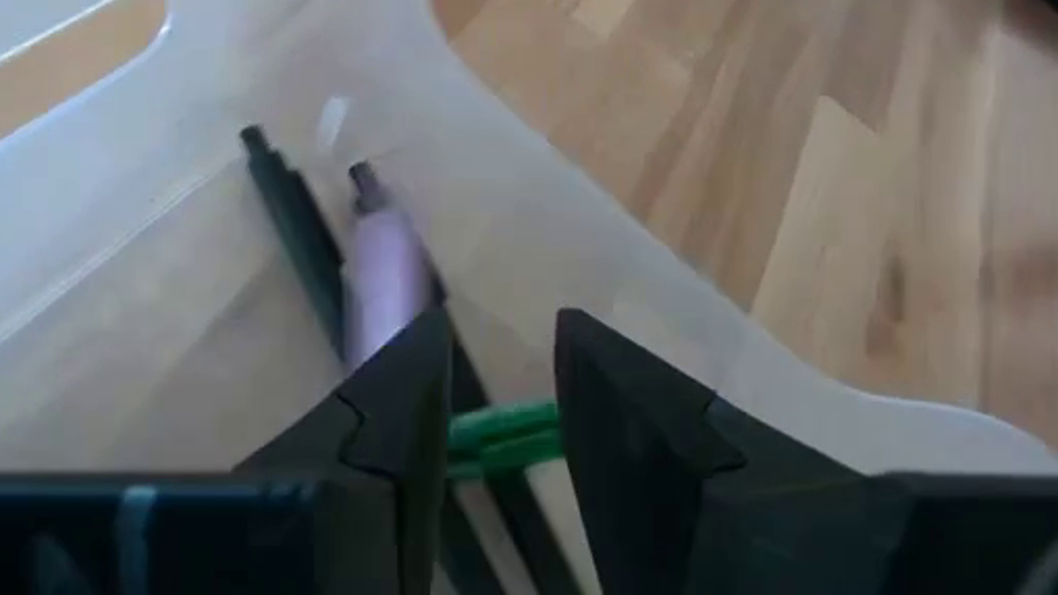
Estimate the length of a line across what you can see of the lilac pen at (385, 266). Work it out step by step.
True size ≈ 2.1 cm
Edge pixels: (347, 266), (428, 267)
Apparent size = √((428 − 347)² + (267 − 266)²) = 81 px
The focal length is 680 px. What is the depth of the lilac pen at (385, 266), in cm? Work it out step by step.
Distance = focal length × true size ÷ apparent size = 680 × 2.1 ÷ 81 = 17.6 cm
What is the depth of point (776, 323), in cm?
22.2
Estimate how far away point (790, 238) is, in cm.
24.2
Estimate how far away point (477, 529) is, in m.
0.16
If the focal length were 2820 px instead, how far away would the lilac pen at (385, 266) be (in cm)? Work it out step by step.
Distance = focal length × true size ÷ apparent size = 2820 × 2.1 ÷ 81 = 73.1 cm
